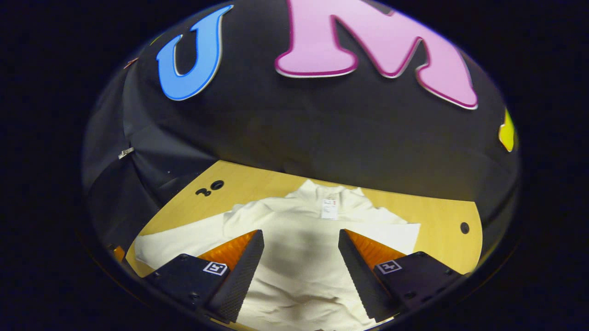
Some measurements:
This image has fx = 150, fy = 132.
the white long-sleeved garment seen at (299, 248) depth value - 25.2cm.
measured distance the white long-sleeved garment seen at (299, 248) to the spot at (379, 225) - 19.1cm.
the spot at (317, 204) z-depth - 36.0cm.
distant one of the spot at (415, 164), the spot at (289, 172) - The spot at (289, 172).
distance to the spot at (189, 196) minus distance to the spot at (332, 220) - 10.2cm.
depth of the spot at (309, 132) - 30.2cm.
the spot at (379, 225) camera range - 27.9cm.
